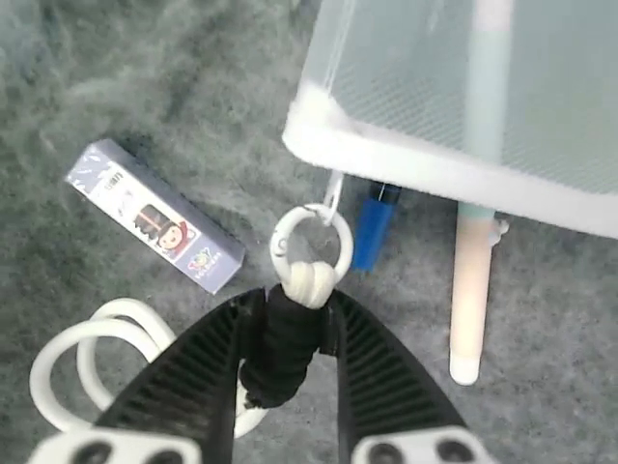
Taking 6 cm as the threshold, is pixel (481, 52) beyond it from the camera? Return a boolean.
=> True
Which is closer to the camera if you compare the pale stick at (470, 309) and the black pull strap at (281, 353)?
=> The black pull strap
Does pixel (17, 238) appear closer to the camera than pixel (34, 411) in this picture? Return a boolean.
=> True
Which lies at the greater depth: pixel (483, 91) or pixel (19, 235)?
=> Pixel (19, 235)
How far are the pale stick at (470, 309) and the black pull strap at (281, 353) from each other? (Unit: centimetres)
=> 7.7 cm
Which one is closer to the lens, pixel (173, 66) or pixel (68, 362), in this image?
=> Pixel (173, 66)
